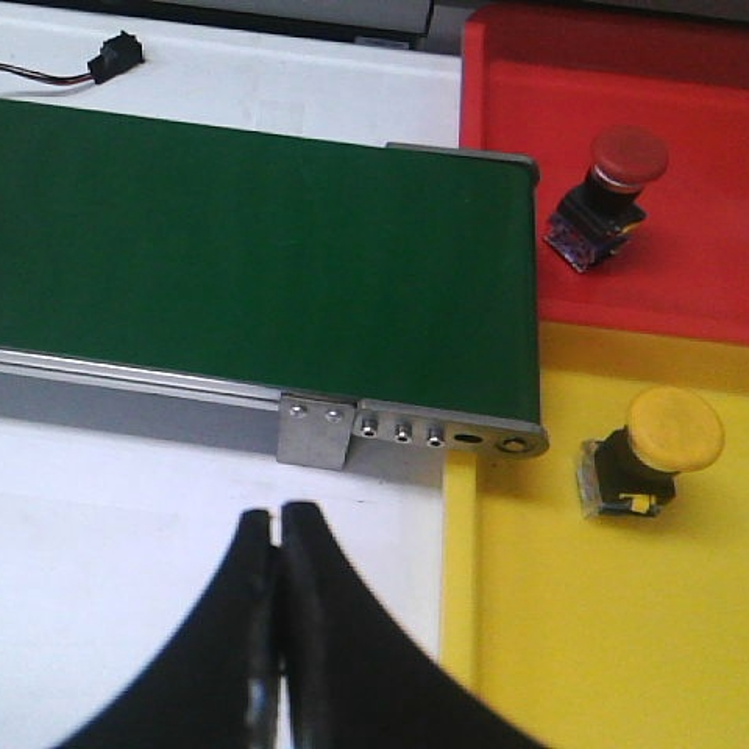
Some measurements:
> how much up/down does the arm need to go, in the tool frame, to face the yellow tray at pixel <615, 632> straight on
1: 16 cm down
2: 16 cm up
1
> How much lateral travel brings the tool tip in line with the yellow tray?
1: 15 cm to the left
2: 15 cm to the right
2
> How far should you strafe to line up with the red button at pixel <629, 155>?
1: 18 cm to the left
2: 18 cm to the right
2
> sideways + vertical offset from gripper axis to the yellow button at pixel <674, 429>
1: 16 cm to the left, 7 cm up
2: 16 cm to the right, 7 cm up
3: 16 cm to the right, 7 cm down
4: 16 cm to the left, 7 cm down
3
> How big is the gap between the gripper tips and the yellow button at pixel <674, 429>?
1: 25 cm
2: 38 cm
1
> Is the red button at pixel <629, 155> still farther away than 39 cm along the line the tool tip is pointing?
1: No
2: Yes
1
